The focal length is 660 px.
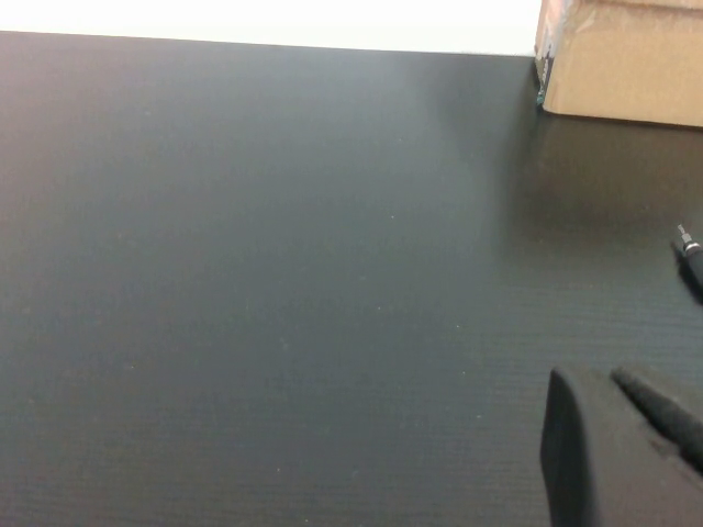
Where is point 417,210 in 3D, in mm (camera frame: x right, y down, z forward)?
(42, -41, 402)

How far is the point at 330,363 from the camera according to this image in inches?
12.15

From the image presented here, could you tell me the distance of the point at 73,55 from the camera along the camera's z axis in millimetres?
554

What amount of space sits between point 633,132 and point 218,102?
0.991 ft

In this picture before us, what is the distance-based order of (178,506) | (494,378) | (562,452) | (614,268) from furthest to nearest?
(614,268), (494,378), (178,506), (562,452)

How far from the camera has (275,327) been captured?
325 mm

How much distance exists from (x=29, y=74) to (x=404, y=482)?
447 mm

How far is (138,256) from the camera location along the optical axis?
0.36 meters

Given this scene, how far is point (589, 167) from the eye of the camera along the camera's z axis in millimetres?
444

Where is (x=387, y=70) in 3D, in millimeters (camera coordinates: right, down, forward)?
(32, -171, 549)

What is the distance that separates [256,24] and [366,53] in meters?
0.11

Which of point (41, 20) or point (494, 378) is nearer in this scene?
point (494, 378)

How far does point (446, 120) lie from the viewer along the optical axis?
19.19 inches

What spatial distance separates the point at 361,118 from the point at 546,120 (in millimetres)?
135

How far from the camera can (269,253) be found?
1.208ft

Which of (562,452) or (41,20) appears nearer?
(562,452)

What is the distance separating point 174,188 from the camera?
1.353 ft

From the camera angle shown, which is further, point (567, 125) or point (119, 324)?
point (567, 125)

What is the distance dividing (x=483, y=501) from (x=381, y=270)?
14.0 centimetres

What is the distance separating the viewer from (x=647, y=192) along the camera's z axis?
0.42 m

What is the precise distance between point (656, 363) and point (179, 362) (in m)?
0.22

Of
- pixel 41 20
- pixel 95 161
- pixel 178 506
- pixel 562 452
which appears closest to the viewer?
pixel 562 452

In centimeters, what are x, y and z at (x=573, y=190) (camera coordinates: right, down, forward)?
(14.2, -5.5, 42.2)
